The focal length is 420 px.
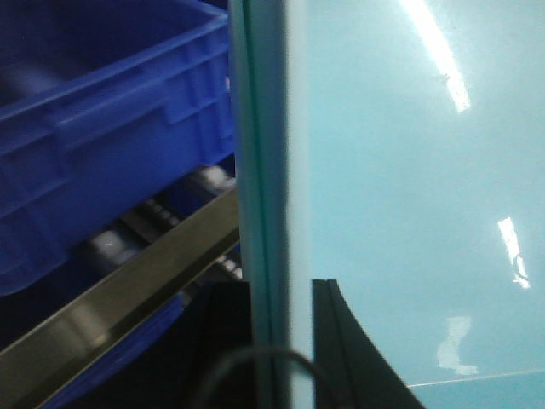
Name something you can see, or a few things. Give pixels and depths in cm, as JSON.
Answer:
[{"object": "slanting steel rail", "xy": [128, 290], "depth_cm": 41.3}, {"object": "deep blue plastic bin", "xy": [102, 129], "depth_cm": 35.5}, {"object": "straight pale turquoise strip", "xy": [268, 129], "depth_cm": 8.4}]

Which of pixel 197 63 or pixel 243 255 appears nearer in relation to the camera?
pixel 243 255

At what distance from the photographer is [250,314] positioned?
89 mm

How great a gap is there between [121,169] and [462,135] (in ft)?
1.02

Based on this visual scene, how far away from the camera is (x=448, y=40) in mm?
178

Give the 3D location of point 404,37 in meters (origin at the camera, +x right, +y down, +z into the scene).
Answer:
(0.058, -0.061, 0.175)

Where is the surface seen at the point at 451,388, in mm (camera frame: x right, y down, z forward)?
(84, 91, 190)

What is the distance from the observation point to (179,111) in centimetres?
42.1

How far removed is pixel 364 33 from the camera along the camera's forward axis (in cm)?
17.0

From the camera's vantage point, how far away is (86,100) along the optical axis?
1.103ft

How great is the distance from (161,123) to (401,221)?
0.29m

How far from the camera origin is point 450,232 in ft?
0.60

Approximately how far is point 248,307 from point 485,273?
0.14 metres

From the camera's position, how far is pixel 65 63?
25.83 inches

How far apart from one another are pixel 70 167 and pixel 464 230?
304mm

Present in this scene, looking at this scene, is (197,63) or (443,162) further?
(197,63)

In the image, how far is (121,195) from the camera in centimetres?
41.9

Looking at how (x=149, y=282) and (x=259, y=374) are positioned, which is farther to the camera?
(x=149, y=282)
